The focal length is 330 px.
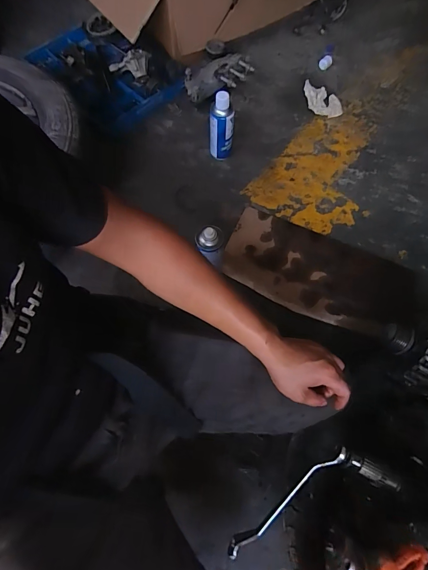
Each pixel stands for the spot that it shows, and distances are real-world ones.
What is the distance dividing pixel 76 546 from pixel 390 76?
5.010ft

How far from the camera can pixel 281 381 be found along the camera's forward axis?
46.9cm

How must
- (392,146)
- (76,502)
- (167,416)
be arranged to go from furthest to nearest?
(392,146) > (167,416) > (76,502)

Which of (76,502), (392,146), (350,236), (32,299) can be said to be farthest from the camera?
(392,146)

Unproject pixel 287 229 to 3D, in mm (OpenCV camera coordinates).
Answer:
(204, -155, 929)

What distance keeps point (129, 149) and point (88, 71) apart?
362 millimetres

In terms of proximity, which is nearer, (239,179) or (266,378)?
(266,378)

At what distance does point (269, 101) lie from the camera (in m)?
1.143

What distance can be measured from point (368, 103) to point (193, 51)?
603 millimetres

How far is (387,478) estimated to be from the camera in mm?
525

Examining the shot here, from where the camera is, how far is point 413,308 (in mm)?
826

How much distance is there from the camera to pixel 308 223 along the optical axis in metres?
0.946

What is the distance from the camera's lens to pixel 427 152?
102.9cm

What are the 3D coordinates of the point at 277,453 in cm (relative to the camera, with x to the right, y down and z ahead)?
(13.5, 35.9, 71.1)

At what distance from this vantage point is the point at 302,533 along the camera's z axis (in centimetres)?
55.8

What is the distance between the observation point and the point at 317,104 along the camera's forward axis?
1085 millimetres

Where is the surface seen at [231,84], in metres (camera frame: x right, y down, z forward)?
(0.054, -0.612, 1.016)

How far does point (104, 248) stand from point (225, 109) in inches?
26.49

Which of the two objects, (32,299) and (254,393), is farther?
(254,393)

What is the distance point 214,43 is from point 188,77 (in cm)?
16.0

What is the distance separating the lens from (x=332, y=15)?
1.223 m

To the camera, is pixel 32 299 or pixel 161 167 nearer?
pixel 32 299

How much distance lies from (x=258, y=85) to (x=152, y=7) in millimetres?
390
